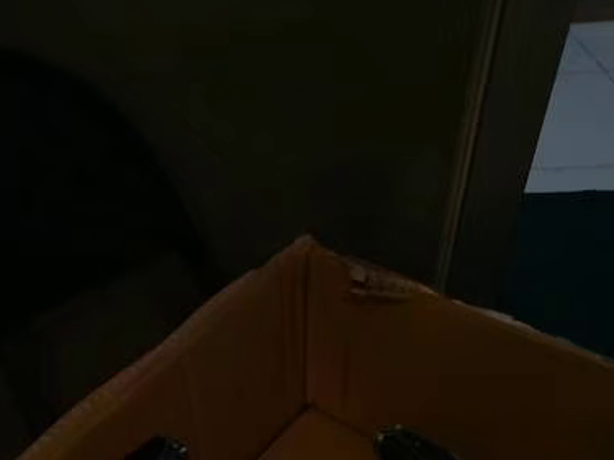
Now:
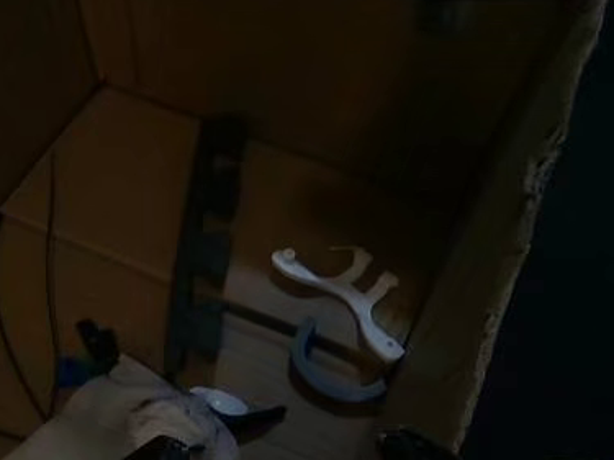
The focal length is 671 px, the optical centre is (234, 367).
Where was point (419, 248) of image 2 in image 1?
out of view
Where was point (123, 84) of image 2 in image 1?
[329, 410]
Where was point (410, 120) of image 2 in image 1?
out of view
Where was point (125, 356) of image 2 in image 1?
out of view
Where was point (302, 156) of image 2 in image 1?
out of view
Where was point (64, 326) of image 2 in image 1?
out of view
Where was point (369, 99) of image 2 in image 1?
out of view
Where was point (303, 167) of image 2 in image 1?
out of view
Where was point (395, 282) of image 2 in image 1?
out of view
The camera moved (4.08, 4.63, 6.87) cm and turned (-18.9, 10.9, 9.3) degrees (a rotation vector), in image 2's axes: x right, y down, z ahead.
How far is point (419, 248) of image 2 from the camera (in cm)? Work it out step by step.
Same point in image 1: out of view, so can't triangulate
Depth ≈ 41.3 cm
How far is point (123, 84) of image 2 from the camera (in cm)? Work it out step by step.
Same point in image 1: (329, 410)
Lens distortion: small
With the camera's turn undone = (329, 410) rotated by (18.9, -10.9, -9.3) degrees = (189, 179)
Shift in y = 179 - 84 = 95 px
Pixels from centre = 179 - 367 = -188 px
Depth = (focal length * move down - pixels from centre * move ahead) / shift = (671 * 4.63 - (-188) * 6.87) / 95 = (3106.73 - (-1291.56)) / 95 = 4398.29 / 95 = 46.3 cm
